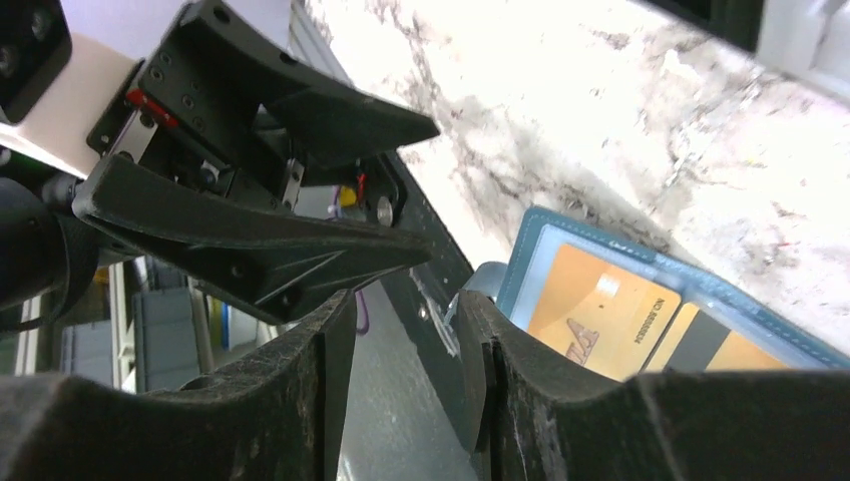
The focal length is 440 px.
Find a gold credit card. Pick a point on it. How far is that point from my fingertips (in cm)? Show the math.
Where the fingertips would meet: at (408, 297), depth: about 14.9 cm
Gold credit card: at (603, 313), depth: about 19.7 cm
Forward = object depth - fingertip depth = 19.7 - 14.9 = 4.8 cm
Right of the fingertips: about 8.7 cm
Down from the fingertips: about 1.3 cm
Total distance = sqrt(forward^2 + right^2 + down^2) = sqrt(4.8^2 + 8.7^2 + 1.3^2) = 10.0 cm
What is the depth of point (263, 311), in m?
0.19
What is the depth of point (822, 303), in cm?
14.5
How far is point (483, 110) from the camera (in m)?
0.28
